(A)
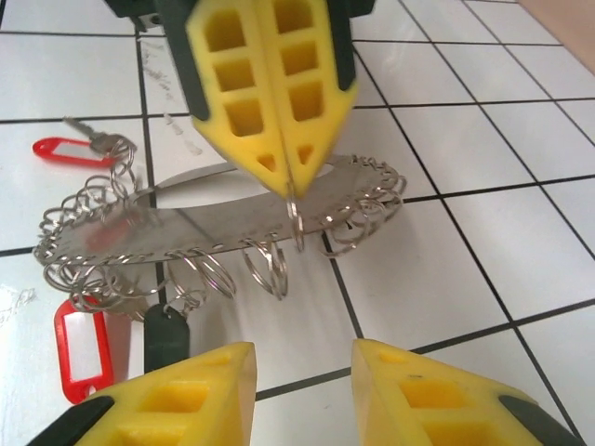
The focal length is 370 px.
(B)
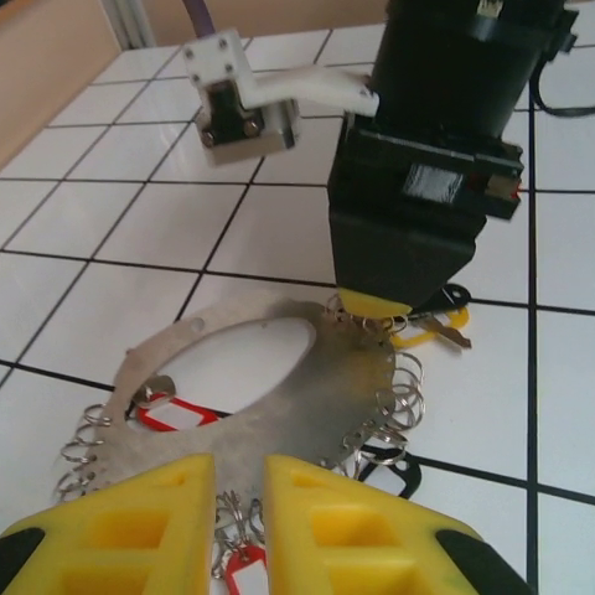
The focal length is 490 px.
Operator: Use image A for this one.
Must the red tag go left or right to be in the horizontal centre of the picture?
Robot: right
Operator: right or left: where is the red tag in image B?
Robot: left
